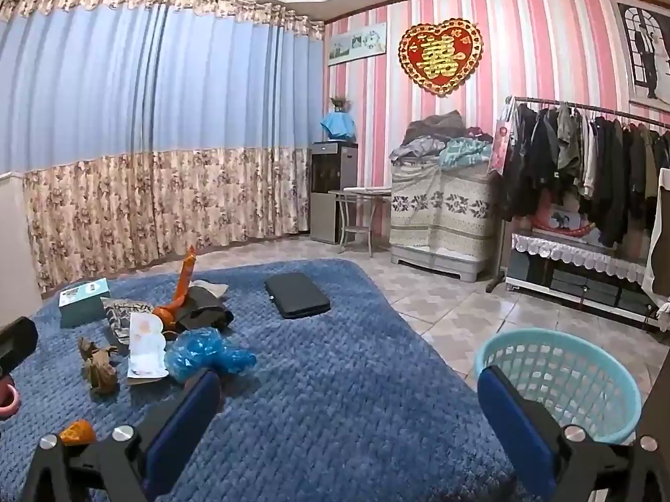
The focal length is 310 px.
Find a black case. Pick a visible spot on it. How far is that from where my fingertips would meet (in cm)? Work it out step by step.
Where the fingertips would meet: at (350, 362), depth ≈ 12.9 cm
Black case: at (294, 294), depth ≈ 52.9 cm
Ahead = object depth - fingertip depth = 52.9 - 12.9 = 40.0 cm
Right of the fingertips ≈ -9.2 cm
Down from the fingertips ≈ -0.5 cm
Total distance = sqrt(ahead^2 + right^2 + down^2) = sqrt(40.0^2 + (-9.2)^2 + (-0.5)^2) = 41.0 cm
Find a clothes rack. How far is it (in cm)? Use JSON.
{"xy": [496, 281], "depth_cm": 206.3}
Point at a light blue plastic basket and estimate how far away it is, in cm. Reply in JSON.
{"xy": [583, 386], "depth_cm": 35.7}
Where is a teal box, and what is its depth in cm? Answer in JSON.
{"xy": [81, 303], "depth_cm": 39.6}
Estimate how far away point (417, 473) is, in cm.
22.1
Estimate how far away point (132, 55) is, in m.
1.544
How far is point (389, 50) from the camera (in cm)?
244.1
